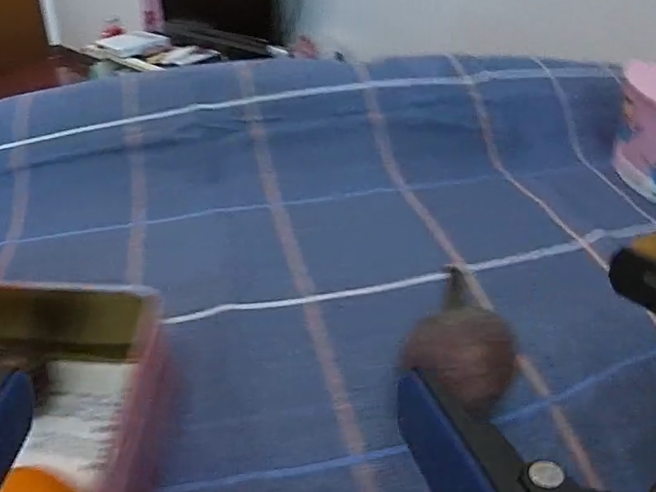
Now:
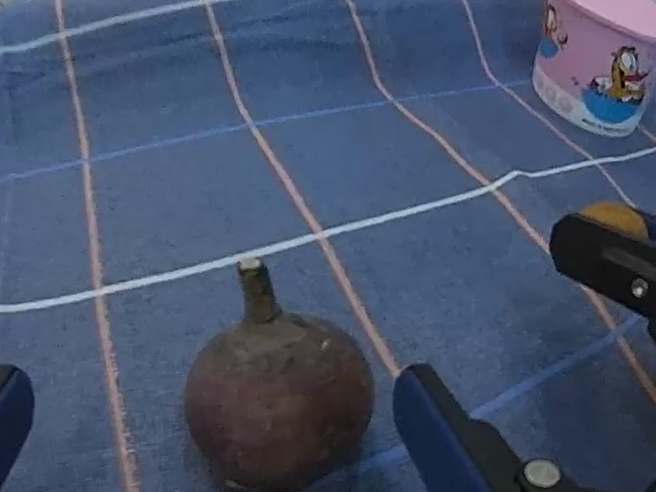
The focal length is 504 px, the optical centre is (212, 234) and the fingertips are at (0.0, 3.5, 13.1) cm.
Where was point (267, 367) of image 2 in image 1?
[469, 330]
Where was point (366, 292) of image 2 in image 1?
[502, 308]
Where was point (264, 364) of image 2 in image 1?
[467, 328]
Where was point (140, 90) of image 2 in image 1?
[315, 151]
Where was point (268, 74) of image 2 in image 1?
[415, 148]
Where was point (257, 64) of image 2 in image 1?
[406, 139]
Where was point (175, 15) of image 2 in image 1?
[343, 94]
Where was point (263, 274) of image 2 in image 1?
[458, 275]
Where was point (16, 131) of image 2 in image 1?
[214, 174]
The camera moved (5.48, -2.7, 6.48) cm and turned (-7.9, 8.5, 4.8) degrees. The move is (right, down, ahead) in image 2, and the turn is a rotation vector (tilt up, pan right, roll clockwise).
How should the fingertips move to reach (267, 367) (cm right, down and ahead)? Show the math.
Match in image 1: (469, 330)
Lens distortion: large, but it has little effect on this depth
Without the rotation = (469, 330) rotated by (7.9, -8.5, -4.8) degrees = (382, 239)
Disparity in y = 239 - 367 = -128 px
Pixels from centre = 239 - 234 = 5 px
Depth = (focal length * move down - pixels from centre * move ahead) / disparity = (504 * (-2.7) - 5 * 6.48) / (-128) = (-1360.8 - 32.4) / (-128) = -1393.2 / (-128) = 10.9 cm
Right of the camera = (x - centre x) * depth / focal length = (267 - 212) * 10.9 / 504 = 1.2 cm
Down from the camera = (y - centre y) * depth / focal length = (367 - 234) * 10.9 / 504 = 2.9 cm
From the fingertips = (right, down, depth) - fingertips = (1.2, 2.9, 10.9) - (0.0, 3.5, 13.1) = (1.2, -0.6, -2.2) cm
Is that point where the fingertips would close? maybe
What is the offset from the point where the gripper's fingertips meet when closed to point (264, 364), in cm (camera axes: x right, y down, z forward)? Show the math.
Match in image 1: (467, 328)
Lens distortion: large, but it has little effect on this depth
Without the rotation = (467, 328) rotated by (7.9, -8.5, -4.8) degrees = (380, 237)
Disparity in y = 237 - 364 = -127 px
Pixels from centre = 237 - 234 = 3 px
Depth = (focal length * move down - pixels from centre * move ahead) / disparity = (504 * (-2.7) - 3 * 6.48) / (-127) = (-1360.8 - 19.44) / (-127) = -1380.24 / (-127) = 10.9 cm
Right of the camera = (x - centre x) * depth / focal length = (264 - 212) * 10.9 / 504 = 1.1 cm
Down from the camera = (y - centre y) * depth / focal length = (364 - 234) * 10.9 / 504 = 2.8 cm
From the fingertips = (right, down, depth) - fingertips = (1.1, 2.8, 10.9) - (0.0, 3.5, 13.1) = (1.1, -0.7, -2.2) cm
Is that point where the fingertips would close? maybe
